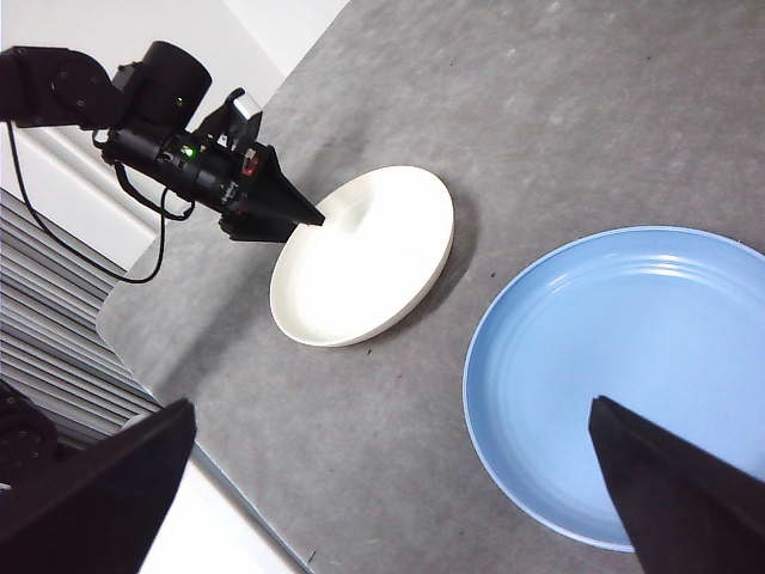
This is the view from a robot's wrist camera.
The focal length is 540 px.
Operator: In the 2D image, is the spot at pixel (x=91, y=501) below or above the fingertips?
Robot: below
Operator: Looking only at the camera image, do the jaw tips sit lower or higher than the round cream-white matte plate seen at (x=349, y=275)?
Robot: lower
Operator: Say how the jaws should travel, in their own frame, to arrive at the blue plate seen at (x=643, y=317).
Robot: right: 15.8 cm, down: 7.0 cm, forward: 20.6 cm
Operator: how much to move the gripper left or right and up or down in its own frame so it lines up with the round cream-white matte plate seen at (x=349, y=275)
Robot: left: 4.1 cm, down: 10.5 cm
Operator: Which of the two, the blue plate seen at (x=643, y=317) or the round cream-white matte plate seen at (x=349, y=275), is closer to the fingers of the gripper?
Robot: blue plate
